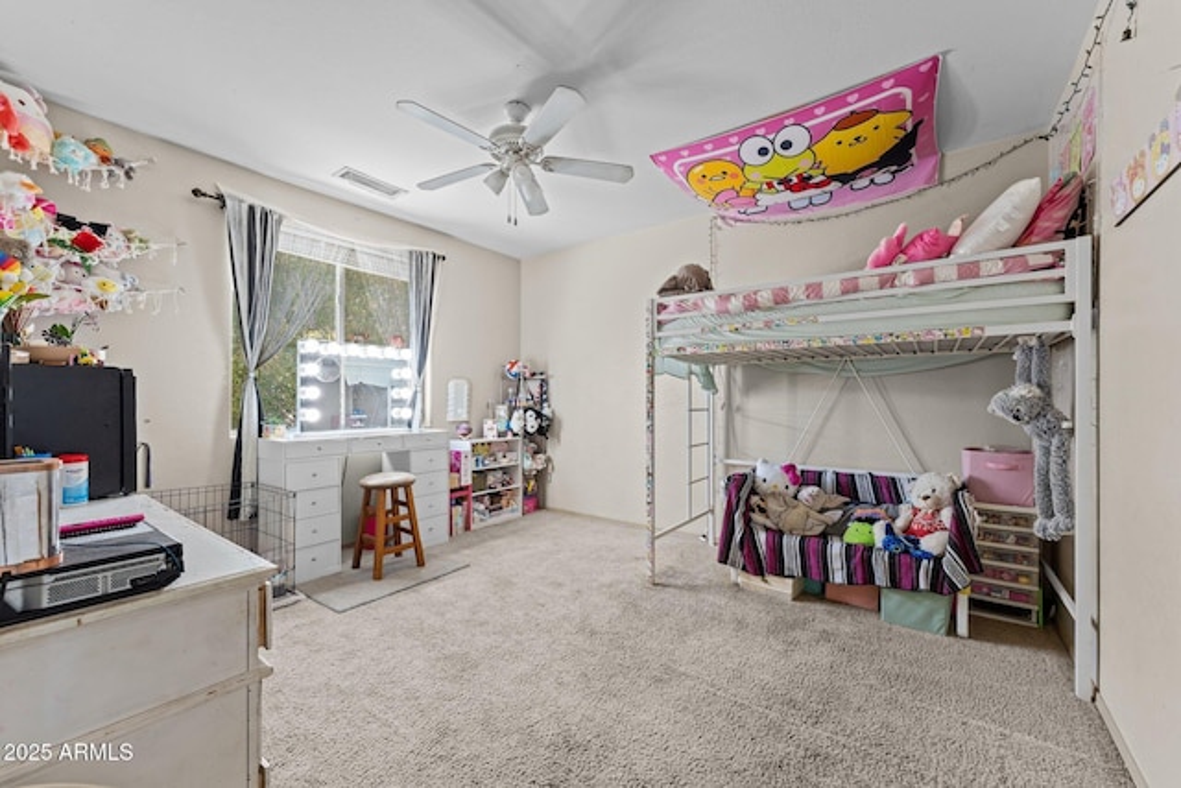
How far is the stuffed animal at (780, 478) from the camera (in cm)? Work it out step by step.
Edges: (754, 478), (801, 478)
True span ≈ 30.9 cm
Apparent span = 801 - 754 = 47 px
Focal length ≈ 490 px
Depth = focal length × true span / apparent span = 490 × 30.9 / 47 = 322.1 cm
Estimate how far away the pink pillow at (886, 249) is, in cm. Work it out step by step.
Edges: (906, 224), (871, 269)
True span ≈ 28.9 cm
Apparent span = √((906 - 871)² + (269 - 224)²) = 57 px
Depth = focal length × true span / apparent span = 490 × 28.9 / 57 = 248.4 cm
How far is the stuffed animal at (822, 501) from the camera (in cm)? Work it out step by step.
Edges: (797, 491), (843, 509)
True span ≈ 31.0 cm
Apparent span = √((843 - 797)² + (509 - 491)²) = 49 px
Depth = focal length × true span / apparent span = 490 × 31.0 / 49 = 310.0 cm
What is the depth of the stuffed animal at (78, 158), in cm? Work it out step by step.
Edges: (52, 146), (98, 165)
True span ≈ 25.2 cm
Apparent span = √((98 - 52)² + (165 - 146)²) = 50 px
Depth = focal length × true span / apparent span = 490 × 25.2 / 50 = 247.0 cm
